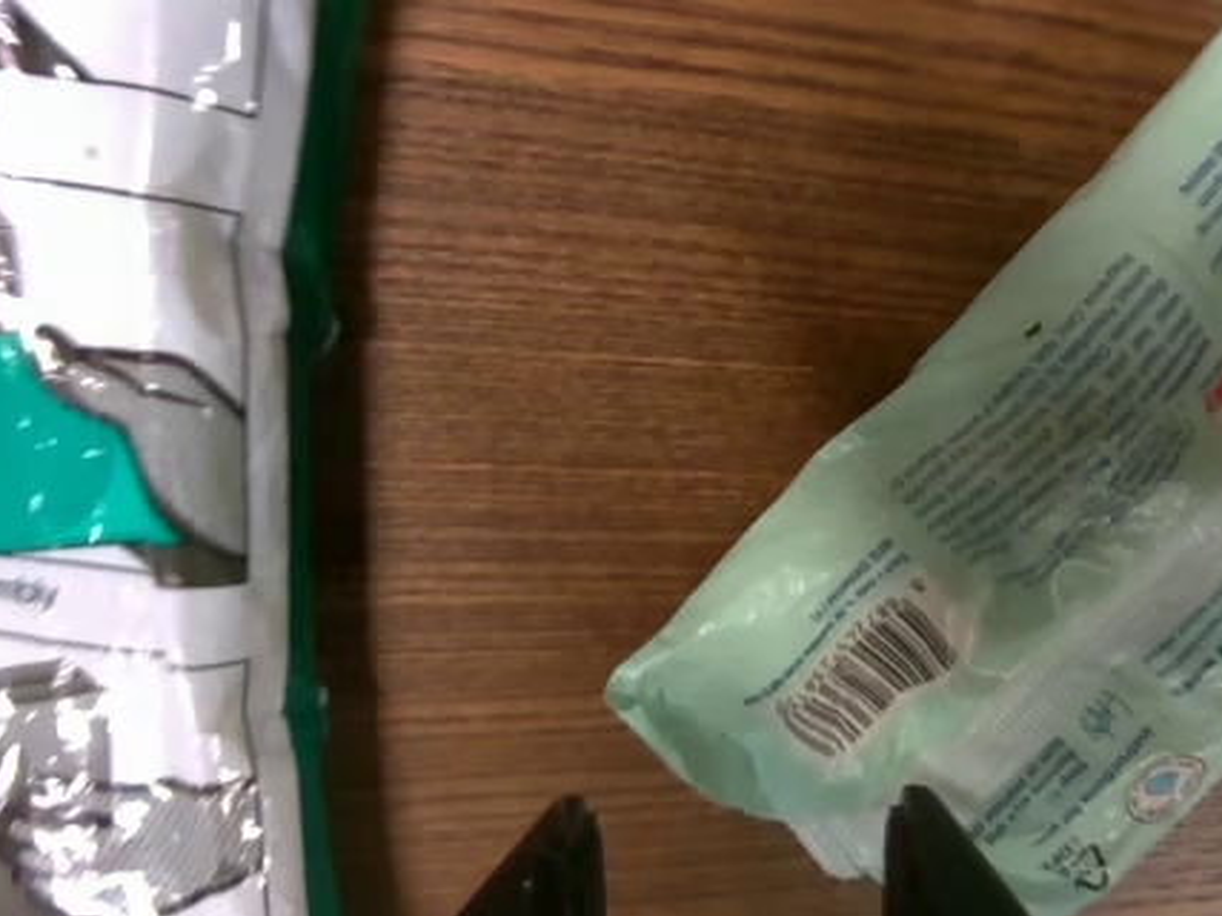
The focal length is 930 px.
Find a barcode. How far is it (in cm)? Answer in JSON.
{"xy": [894, 656], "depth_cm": 11.9}
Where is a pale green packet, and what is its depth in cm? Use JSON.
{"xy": [1077, 559], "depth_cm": 11.9}
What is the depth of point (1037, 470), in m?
0.115
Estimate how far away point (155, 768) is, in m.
0.106
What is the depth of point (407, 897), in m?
0.136
